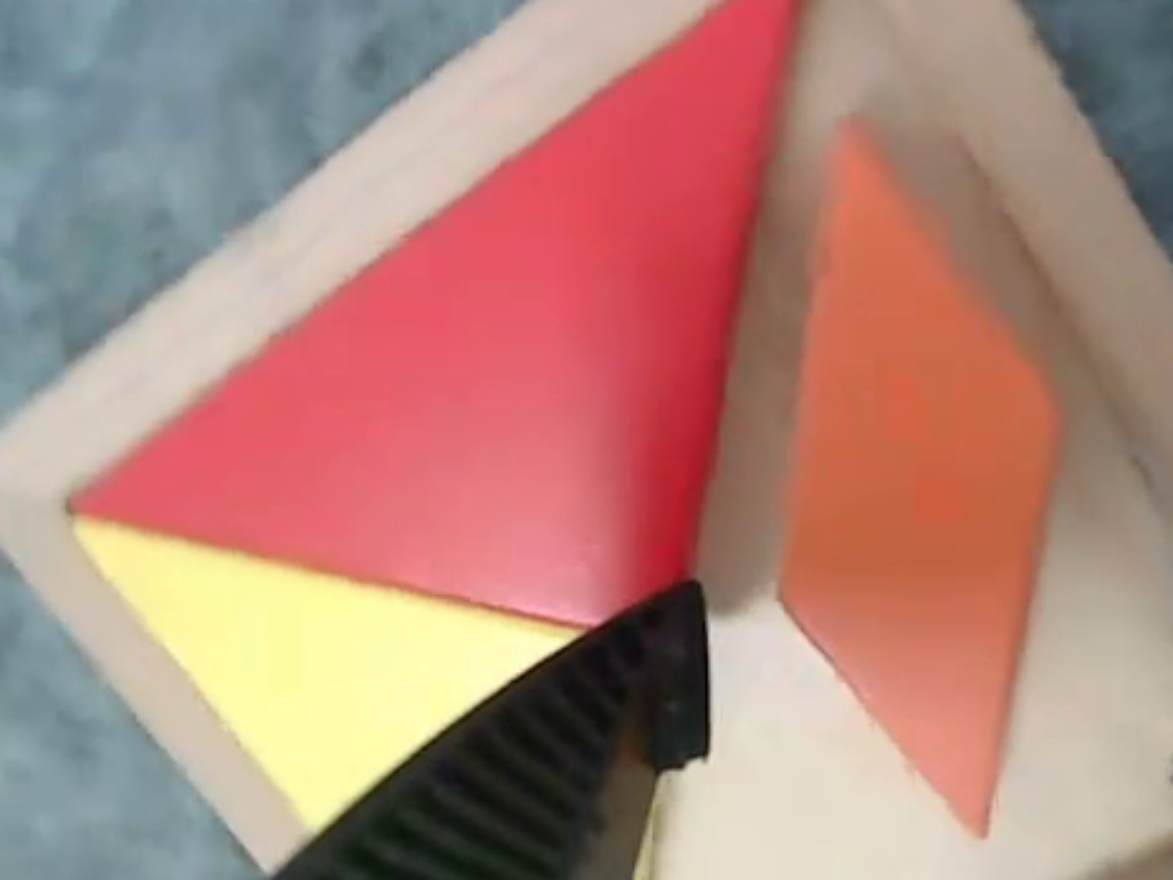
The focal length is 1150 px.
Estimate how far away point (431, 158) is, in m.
0.124
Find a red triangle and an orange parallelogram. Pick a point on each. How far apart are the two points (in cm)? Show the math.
Red triangle: pixel (504, 403), depth: about 13.0 cm
Orange parallelogram: pixel (918, 428), depth: about 12.3 cm
Gap across the image: about 4.6 cm
Depth gap = 13.0 - 12.3 = 0.7 cm
Total distance = sqrt(gap across the image^2 + depth gap^2) = sqrt(4.6^2 + 0.7^2) = 4.7 cm
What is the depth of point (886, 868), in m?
0.140
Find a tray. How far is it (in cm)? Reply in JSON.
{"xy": [1095, 276], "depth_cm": 11.5}
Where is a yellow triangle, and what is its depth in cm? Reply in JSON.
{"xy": [302, 671], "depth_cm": 14.4}
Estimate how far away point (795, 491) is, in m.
0.128
